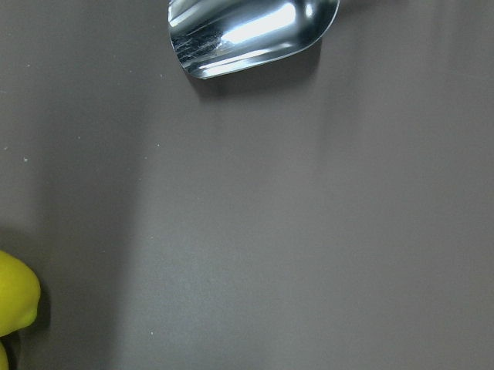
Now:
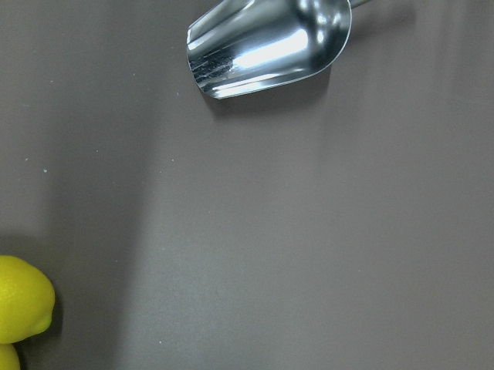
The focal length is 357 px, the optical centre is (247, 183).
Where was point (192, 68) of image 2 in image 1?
[175, 47]
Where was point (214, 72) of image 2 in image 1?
[198, 51]
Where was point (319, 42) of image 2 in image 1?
[308, 16]
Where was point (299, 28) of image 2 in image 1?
[287, 2]
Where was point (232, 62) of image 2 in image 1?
[218, 39]
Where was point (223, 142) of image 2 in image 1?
[211, 125]
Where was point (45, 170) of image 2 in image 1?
[25, 159]
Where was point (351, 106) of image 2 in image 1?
[344, 84]
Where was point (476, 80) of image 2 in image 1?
[474, 54]
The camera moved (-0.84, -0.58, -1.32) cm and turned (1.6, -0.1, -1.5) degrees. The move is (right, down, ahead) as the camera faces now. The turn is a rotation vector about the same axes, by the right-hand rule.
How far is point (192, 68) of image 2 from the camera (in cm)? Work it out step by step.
Match in image 1: (175, 47)
Lens distortion: small
Without the rotation = (175, 47) rotated by (-1.6, 0.1, 1.5) degrees = (180, 57)
Shift in x = 180 - 192 = -12 px
Pixels from centre = 180 - 247 = -67 px
Depth = (focal length * move right - pixels from centre * move ahead) / shift = (357 * (-0.84) - (-67) * (-1.32)) / (-12) = (-299.88 - 88.44) / (-12) = -388.32 / (-12) = 32.4 cm
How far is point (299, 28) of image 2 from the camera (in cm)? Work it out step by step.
Match in image 1: (287, 2)
Lens distortion: small
Without the rotation = (287, 2) rotated by (-1.6, 0.1, 1.5) degrees = (292, 15)
Shift in y = 15 - 28 = -13 px
Pixels from centre = 15 - 183 = -168 px
Depth = (focal length * move down - pixels from centre * move ahead) / shift = (357 * (-0.58) - (-168) * (-1.32)) / (-13) = (-207.06 - 221.76) / (-13) = -428.82 / (-13) = 33.0 cm
